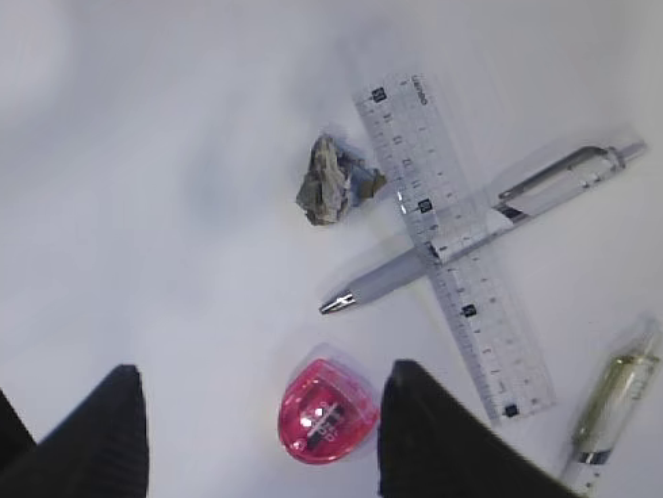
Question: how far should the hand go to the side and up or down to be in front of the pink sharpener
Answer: 32 mm to the right and 110 mm down should do it.

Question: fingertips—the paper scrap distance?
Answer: The fingertips are 169 mm from the paper scrap.

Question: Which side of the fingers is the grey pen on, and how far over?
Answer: Estimate: 97 mm to the right.

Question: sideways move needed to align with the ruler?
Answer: Roughly 85 mm to the right.

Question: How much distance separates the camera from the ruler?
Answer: The camera is 283 mm from the ruler.

